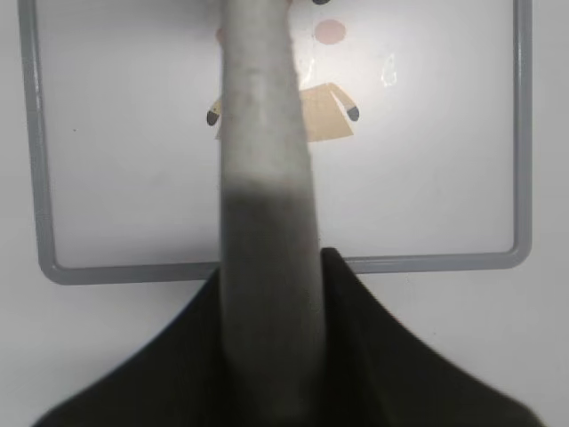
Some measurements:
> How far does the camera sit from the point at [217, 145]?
198 mm
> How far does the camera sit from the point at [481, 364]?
212 mm
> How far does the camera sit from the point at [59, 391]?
217 mm
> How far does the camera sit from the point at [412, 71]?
192 mm
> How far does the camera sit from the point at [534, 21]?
188 mm
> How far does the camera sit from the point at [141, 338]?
213 mm
